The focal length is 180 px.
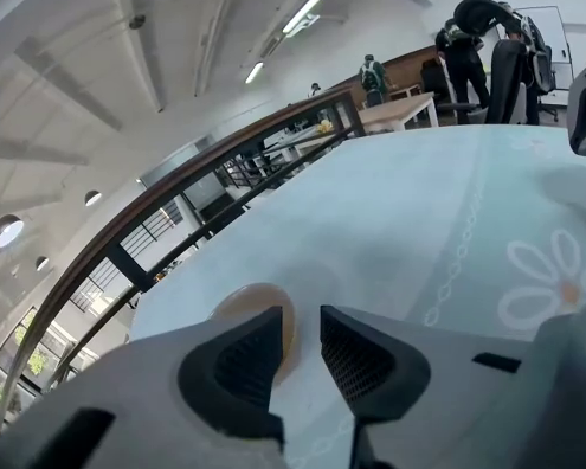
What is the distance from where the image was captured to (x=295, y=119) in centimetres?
68.7

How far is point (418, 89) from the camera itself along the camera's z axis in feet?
8.417

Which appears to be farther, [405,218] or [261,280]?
[261,280]

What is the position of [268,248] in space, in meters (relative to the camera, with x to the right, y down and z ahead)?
(-0.047, 0.026, 0.336)

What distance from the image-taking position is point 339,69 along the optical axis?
3.349 m

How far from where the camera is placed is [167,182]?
0.515m

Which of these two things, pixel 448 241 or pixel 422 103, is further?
pixel 422 103

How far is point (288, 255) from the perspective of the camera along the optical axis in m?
0.292

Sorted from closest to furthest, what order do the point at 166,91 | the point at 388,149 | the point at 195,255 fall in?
the point at 388,149 < the point at 195,255 < the point at 166,91

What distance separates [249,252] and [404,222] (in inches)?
11.10

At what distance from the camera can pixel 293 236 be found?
1.074ft

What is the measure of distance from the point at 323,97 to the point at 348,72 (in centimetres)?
435.0

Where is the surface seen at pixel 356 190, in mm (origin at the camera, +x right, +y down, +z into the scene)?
(132, -91, 346)

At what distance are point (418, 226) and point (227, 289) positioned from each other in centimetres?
30.8

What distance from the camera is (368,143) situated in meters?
0.545

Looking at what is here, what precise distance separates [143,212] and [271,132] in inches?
22.07

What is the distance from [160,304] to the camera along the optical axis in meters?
0.363

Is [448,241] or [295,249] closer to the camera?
[448,241]

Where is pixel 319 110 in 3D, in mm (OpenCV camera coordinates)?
(123, -594, 737)

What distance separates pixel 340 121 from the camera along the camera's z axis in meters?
0.943

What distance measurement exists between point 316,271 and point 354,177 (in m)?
0.272

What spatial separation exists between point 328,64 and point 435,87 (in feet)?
8.842

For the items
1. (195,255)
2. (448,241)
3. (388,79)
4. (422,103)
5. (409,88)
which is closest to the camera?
(448,241)
